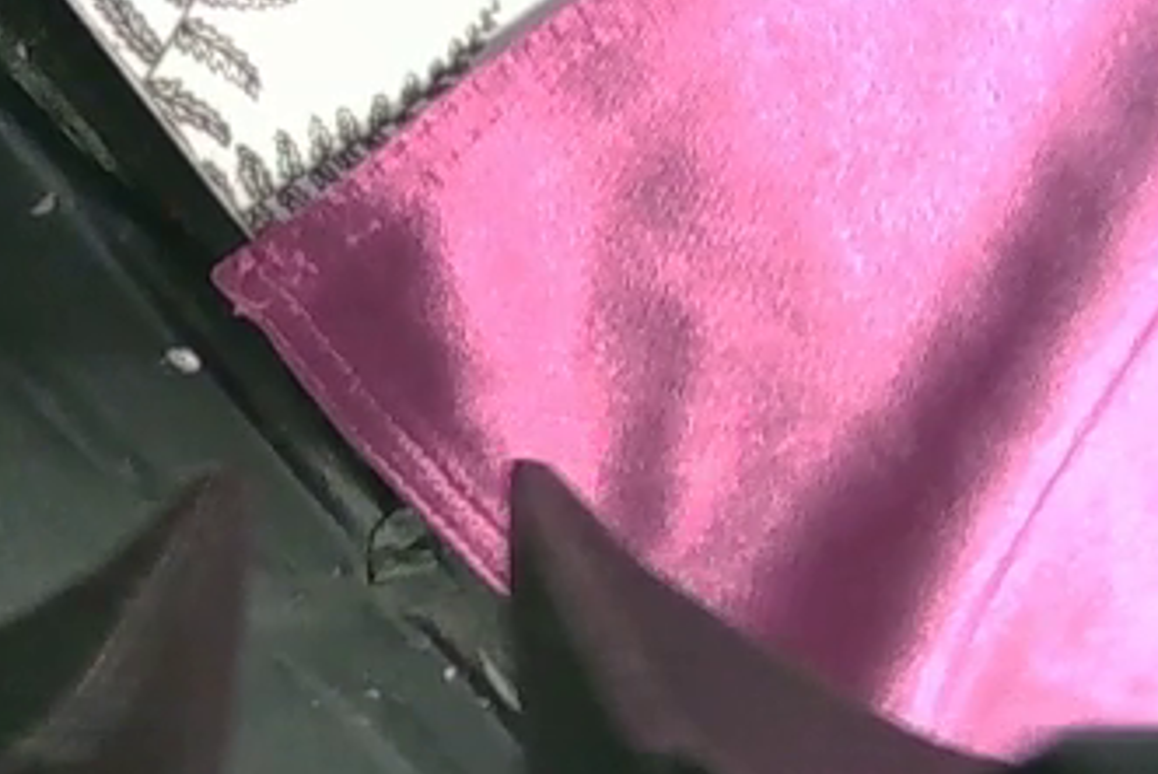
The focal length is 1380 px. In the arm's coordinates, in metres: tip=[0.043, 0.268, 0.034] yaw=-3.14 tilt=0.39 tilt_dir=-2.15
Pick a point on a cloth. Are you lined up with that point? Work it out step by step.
Cloth: at (981, 253)
Spot straight below the gripper: (338, 394)
Gap right in the picture ≈ 0.087 m
Gap up in the picture ≈ 0.007 m
Picture right, in the arm's axes = (cos(yaw), sin(yaw)) = (cos(-3.14), sin(-3.14)) = (-1.000, -0.002)
Picture up, in the arm's axes = (-sin(yaw), cos(yaw)) = (0.002, -1.000)
Move = gap right × picture right + gap up × picture up = 0.087 × (-1.000, -0.002) + 0.007 × (0.002, -1.000) = (-0.087, -0.007) m
New position = tip + move = (0.043, 0.268) + (-0.087, -0.007) = (-0.044, 0.261) m
Length of the move = √((-0.087)² + (-0.007)²) = 0.087 m
Lined up (within 0.02 m)? 0.087 ≥ 0.02, so no
